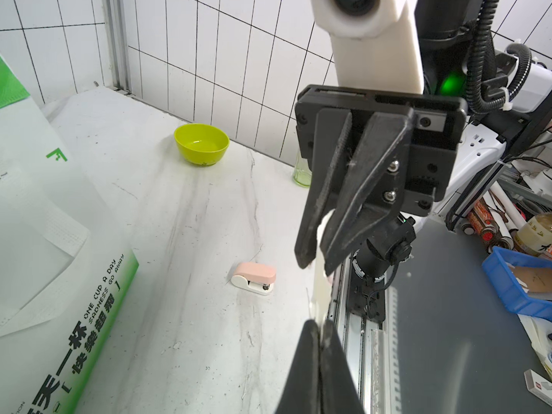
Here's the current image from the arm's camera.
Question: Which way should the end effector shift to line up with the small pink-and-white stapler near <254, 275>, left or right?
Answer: Easy: left.

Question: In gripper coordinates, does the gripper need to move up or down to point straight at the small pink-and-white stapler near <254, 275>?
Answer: The gripper should go down.

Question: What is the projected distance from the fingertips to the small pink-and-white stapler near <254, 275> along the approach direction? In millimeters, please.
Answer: Looks like 231 mm.

